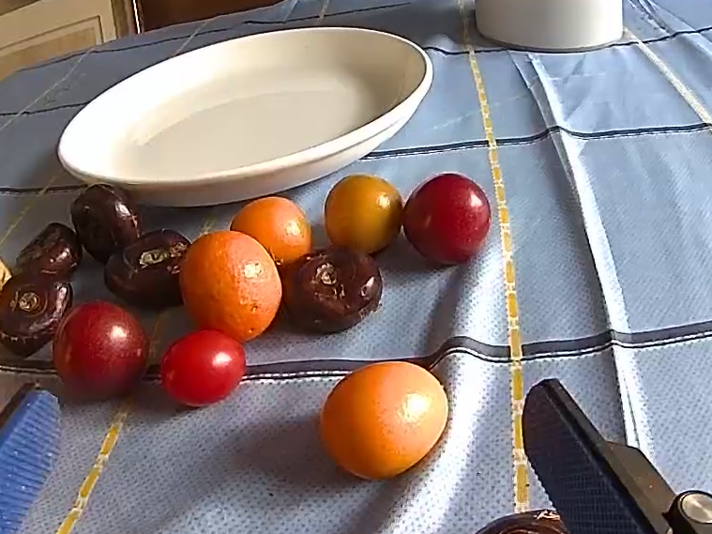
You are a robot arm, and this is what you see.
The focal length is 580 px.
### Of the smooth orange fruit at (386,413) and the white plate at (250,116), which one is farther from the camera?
The white plate.

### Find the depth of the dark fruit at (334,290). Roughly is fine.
Around 23 centimeters.

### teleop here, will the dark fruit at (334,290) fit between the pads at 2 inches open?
Yes.

